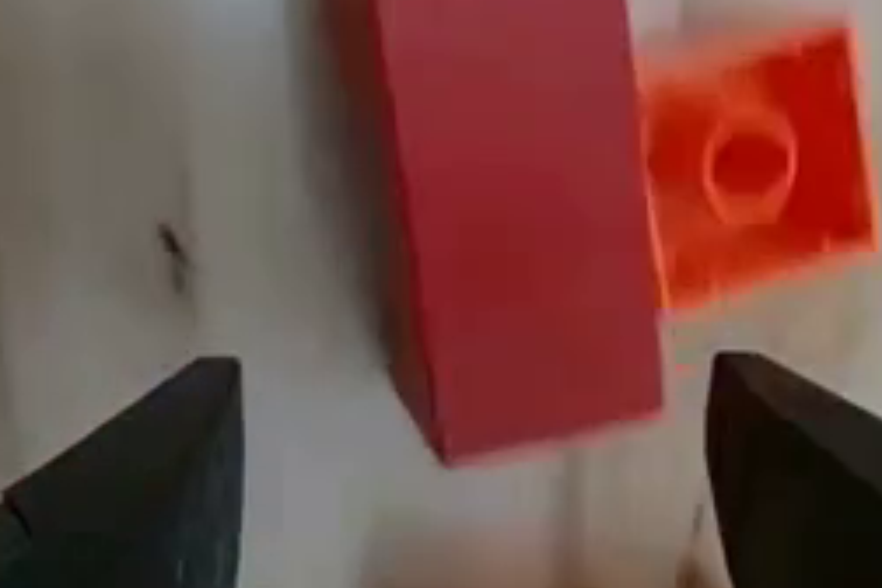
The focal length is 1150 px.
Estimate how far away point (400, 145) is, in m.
0.126
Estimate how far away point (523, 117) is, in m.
0.128
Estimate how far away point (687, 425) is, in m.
0.174
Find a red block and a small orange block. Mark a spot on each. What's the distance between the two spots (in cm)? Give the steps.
Red block: at (484, 29), depth ~ 12.5 cm
Small orange block: at (754, 138), depth ~ 14.4 cm
Gap across the image ~ 3.8 cm
Depth gap = 14.4 - 12.5 = 1.9 cm
Total distance = sqrt(gap across the image**2 + depth gap**2) = sqrt(3.8**2 + 1.9**2) = 4.2 cm
